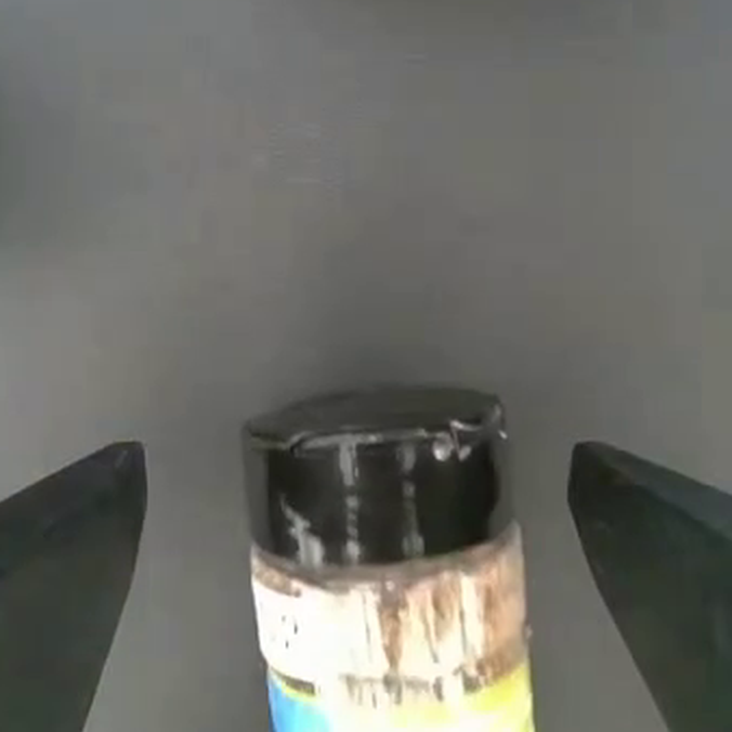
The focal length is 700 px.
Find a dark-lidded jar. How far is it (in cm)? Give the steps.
Location: (384, 561)
Opposite edges: (251, 579), (523, 560)
Apparent span = sqrt((523 - 251)**2 + (579 - 560)**2) = 273 px
Actual span ~ 4.4 cm
Depth = focal length * actual span / apparent span = 700 * 4.4 / 273 = 11.3 cm
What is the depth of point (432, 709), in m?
0.105
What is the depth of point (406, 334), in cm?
14.5
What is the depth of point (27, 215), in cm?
14.9
